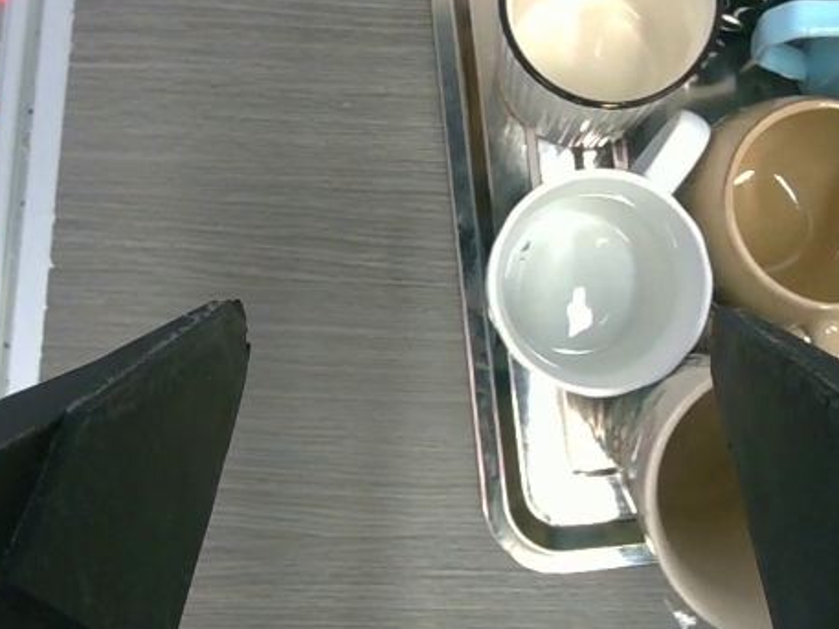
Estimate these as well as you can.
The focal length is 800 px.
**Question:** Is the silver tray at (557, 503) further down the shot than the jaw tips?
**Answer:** Yes.

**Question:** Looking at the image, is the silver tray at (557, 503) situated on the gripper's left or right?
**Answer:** The answer is right.

